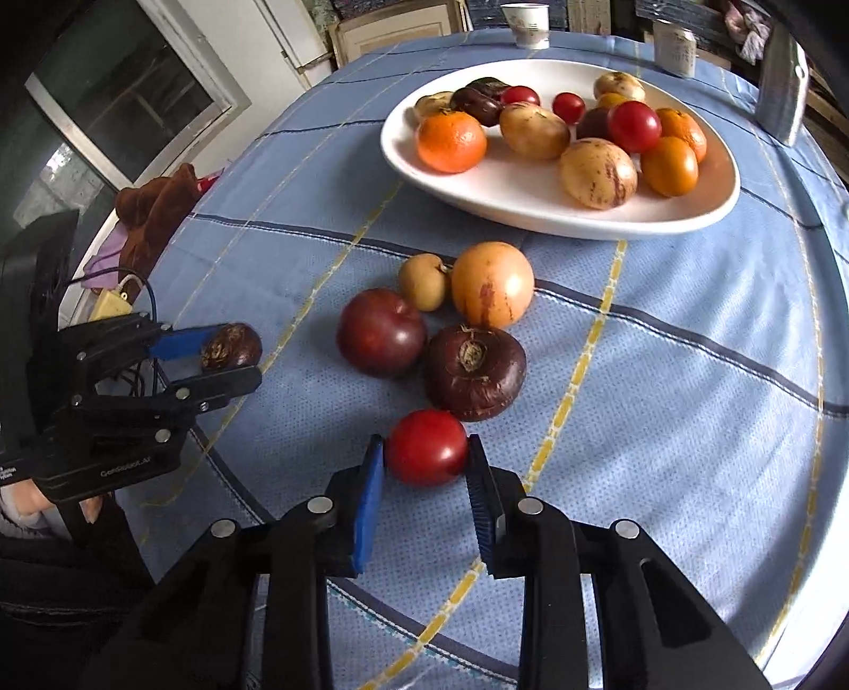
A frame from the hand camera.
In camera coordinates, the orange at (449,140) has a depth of 16.0 centimeters.
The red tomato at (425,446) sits 11.0 centimeters from the camera.
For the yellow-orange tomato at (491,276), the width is 3.6 centimeters.
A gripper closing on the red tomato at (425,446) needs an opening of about 2.9 centimeters.
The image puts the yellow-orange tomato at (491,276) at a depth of 13.0 centimeters.
